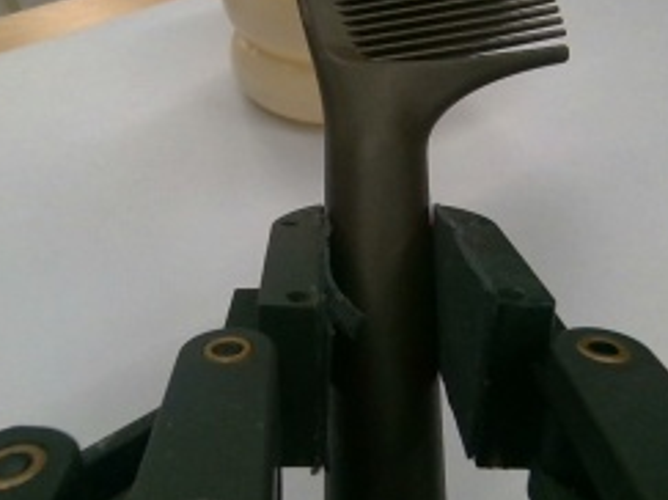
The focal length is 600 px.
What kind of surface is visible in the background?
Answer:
A plain white surface
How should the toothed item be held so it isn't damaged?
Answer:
Grip the handle, avoiding the thin teeth
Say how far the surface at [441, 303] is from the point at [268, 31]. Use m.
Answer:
0.200
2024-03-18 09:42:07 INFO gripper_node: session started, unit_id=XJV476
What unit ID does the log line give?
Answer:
XJV476
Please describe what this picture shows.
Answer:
A dark gripper has its two jaws around the handle of a dark comb, with a cream-coloured rounded object behind it on a white surface.
